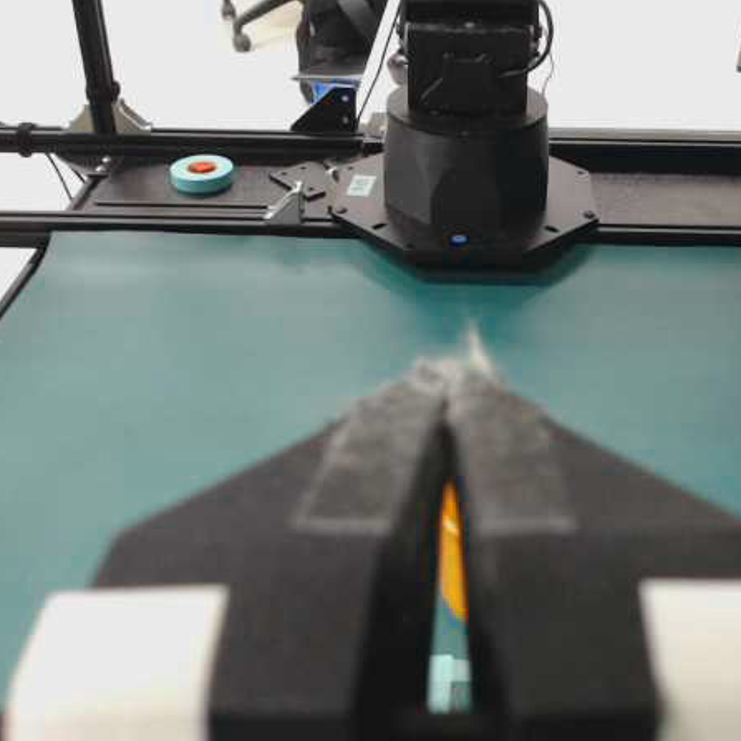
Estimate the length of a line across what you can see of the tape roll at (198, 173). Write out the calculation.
Physical span ≈ 5.1 cm
Edges: (171, 174), (232, 174)
Span in the image = 232 - 171 = 61 px
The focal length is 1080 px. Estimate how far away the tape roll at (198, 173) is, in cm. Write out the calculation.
Depth = focal length × physical span / span in the image = 1080 × 5.1 / 61 = 90.3 cm
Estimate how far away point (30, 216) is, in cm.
84.0
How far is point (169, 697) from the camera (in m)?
0.08
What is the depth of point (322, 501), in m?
0.10
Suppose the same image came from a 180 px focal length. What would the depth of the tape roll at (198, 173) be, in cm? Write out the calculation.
Depth = focal length × physical span / span in the image = 180 × 5.1 / 61 = 15.0 cm
